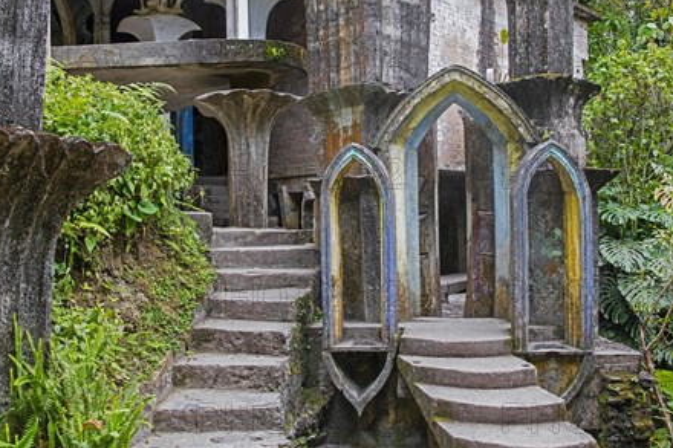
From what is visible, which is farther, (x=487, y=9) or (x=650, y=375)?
(x=487, y=9)

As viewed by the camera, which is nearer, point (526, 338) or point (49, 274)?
point (49, 274)

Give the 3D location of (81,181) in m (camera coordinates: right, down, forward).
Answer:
(-1.01, -0.17, 2.68)

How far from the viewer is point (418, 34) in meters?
6.07

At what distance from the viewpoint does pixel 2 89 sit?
2.57 meters

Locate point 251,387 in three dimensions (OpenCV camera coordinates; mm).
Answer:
(-563, 1087, 4487)

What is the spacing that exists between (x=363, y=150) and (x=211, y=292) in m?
1.77

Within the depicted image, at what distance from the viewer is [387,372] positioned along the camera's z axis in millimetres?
4736

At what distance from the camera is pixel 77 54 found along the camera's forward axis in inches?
405

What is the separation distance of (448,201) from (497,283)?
4.60m

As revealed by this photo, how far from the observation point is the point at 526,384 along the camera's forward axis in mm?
4348

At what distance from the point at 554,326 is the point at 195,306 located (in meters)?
2.68

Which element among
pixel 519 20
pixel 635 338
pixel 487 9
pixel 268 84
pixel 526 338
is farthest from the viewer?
pixel 487 9

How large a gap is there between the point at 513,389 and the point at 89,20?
1351cm

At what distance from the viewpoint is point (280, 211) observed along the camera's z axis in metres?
11.9

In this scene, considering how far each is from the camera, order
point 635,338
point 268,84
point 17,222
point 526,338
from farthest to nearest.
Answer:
point 268,84 → point 635,338 → point 526,338 → point 17,222

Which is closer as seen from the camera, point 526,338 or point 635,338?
point 526,338

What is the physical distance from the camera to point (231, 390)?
449 centimetres

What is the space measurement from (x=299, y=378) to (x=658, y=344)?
4.37m

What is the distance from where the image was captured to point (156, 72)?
10.4m

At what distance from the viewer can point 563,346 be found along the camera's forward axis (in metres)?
4.71

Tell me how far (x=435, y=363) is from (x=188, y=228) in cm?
237

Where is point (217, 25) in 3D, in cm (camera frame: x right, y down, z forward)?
(-248, -417, 1409)
